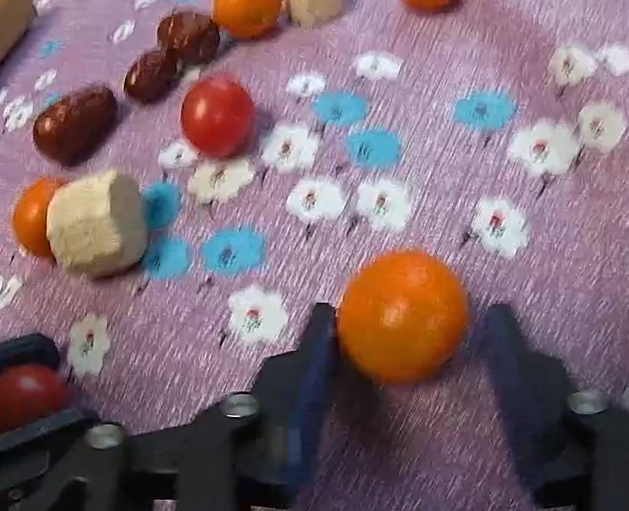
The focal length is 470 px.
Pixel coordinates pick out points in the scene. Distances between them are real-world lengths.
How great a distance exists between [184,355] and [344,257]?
6.0 centimetres

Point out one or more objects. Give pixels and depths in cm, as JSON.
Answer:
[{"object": "orange tangerine", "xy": [402, 315], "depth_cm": 10.7}]

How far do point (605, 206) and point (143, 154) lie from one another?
186mm

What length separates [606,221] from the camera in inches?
4.77

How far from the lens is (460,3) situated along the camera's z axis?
0.647ft

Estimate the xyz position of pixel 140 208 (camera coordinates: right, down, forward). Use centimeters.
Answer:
(-6.5, -1.5, 16.5)

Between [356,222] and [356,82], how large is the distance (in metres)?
0.072

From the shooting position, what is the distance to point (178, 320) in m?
0.150

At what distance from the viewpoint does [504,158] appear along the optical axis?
152 mm

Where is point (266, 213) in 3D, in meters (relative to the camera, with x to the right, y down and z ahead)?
(-0.017, -0.014, 0.164)

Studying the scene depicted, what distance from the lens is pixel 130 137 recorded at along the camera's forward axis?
0.208 m

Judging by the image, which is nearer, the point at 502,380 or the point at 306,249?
the point at 502,380

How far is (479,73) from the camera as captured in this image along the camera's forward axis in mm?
176

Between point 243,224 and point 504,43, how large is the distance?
0.132 m

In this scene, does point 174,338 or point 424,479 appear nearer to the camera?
point 424,479

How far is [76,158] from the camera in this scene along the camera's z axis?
0.209 metres

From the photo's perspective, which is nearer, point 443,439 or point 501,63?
point 443,439

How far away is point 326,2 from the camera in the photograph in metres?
0.211
